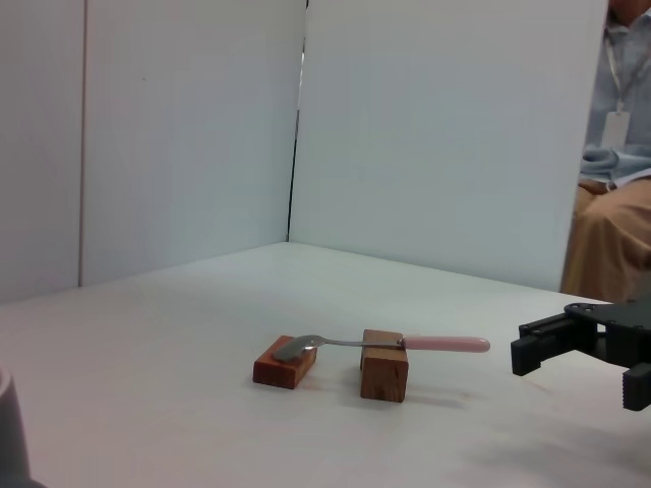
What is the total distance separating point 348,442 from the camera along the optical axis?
0.37 m

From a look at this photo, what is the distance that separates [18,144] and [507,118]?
0.62m

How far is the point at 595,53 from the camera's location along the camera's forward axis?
81.5cm

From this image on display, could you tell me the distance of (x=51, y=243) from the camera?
613 mm

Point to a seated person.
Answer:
(615, 173)

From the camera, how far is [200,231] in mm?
830

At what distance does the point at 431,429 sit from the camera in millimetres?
402

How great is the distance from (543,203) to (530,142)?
8.7 centimetres

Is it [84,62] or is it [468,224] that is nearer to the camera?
[84,62]

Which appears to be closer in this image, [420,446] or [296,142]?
[420,446]

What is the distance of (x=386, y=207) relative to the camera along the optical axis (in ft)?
3.20

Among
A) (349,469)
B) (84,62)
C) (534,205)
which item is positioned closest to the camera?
(349,469)

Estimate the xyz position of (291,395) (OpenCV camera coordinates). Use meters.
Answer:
(-0.019, 0.105, 0.433)

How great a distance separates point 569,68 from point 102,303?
2.152 ft

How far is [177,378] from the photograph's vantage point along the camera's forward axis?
44.7cm

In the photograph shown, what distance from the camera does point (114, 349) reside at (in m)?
0.49

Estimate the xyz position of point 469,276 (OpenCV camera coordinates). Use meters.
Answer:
(0.221, 0.043, 0.909)

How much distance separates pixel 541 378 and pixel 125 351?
0.34 m
